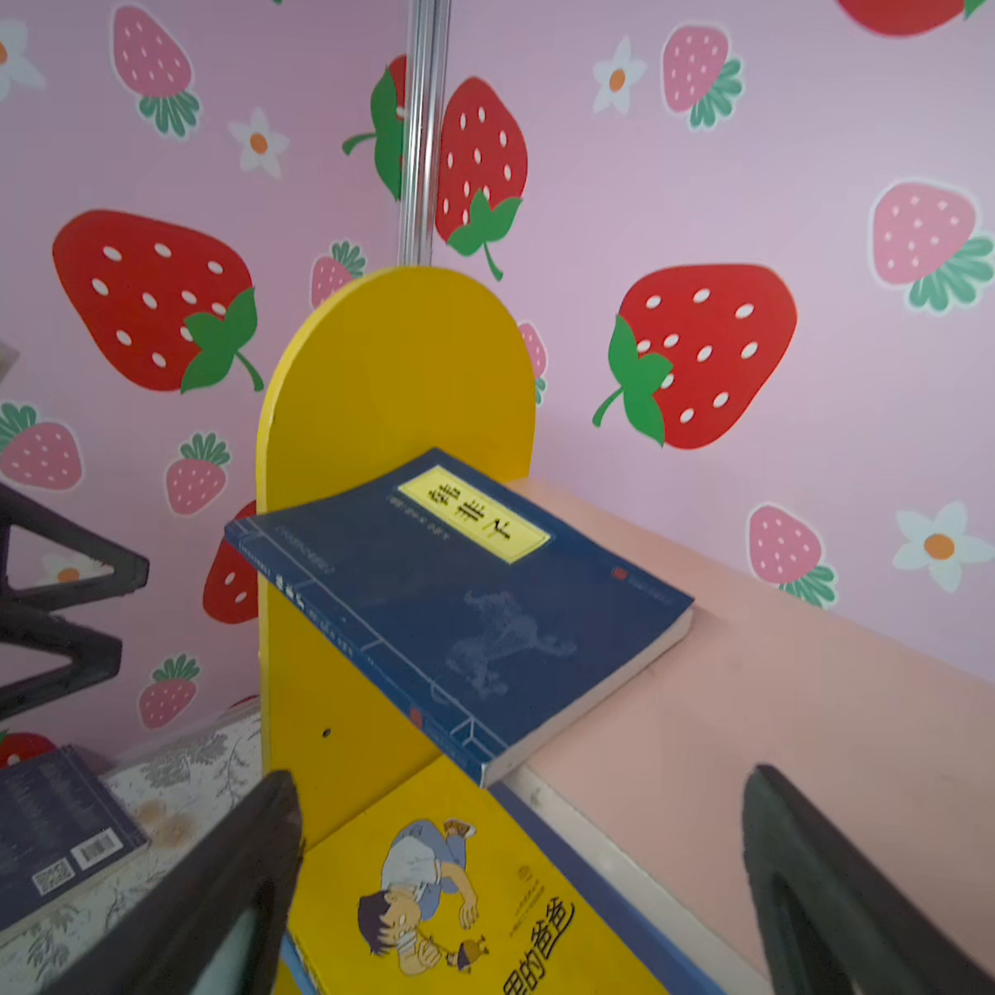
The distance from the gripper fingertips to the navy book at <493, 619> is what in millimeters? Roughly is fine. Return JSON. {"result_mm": 126}
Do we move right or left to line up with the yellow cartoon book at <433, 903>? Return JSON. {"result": "left"}
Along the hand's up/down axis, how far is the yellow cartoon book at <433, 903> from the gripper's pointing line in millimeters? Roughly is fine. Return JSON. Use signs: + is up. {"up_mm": -289}
